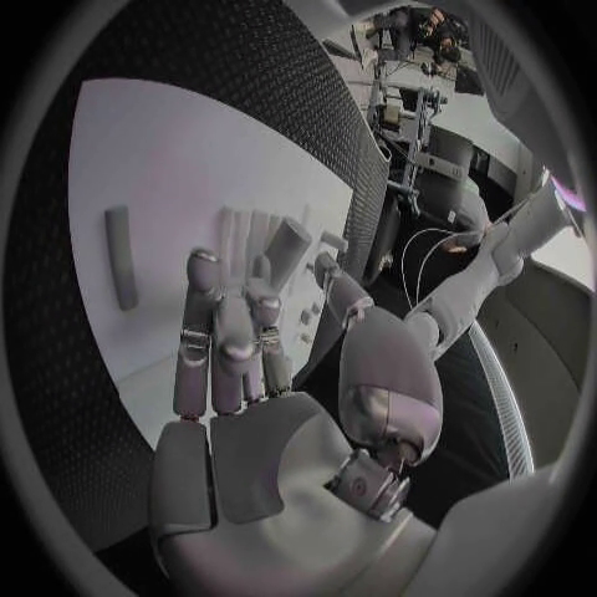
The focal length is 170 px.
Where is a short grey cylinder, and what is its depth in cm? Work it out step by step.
Location: (291, 241)
Endpoints: (269, 245), (298, 263)
Size in the image = sqrt((298 - 269)^2 + (263 - 245)^2) = 34 px
Real size ≈ 2.9 cm
Distance = focal length * real size / size in the image = 170 * 2.9 / 34 = 14.5 cm
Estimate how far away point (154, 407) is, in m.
0.118
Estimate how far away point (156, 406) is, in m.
0.119
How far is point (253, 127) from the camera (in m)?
0.108
